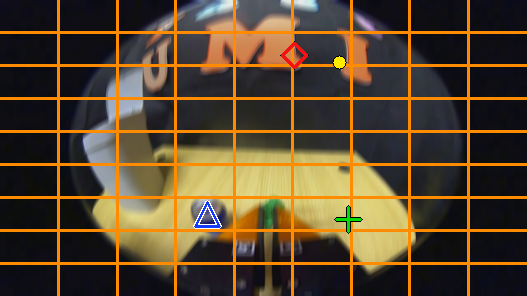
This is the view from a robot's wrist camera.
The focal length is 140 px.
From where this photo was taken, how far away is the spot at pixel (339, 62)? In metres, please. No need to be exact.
0.29

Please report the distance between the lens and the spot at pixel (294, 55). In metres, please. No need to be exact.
0.30

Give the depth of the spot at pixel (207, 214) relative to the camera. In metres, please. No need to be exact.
0.15

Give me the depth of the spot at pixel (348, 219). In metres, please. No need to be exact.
0.22

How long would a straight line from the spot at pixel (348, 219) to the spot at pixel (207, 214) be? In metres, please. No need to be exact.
0.29

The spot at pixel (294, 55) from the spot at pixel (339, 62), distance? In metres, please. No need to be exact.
0.16

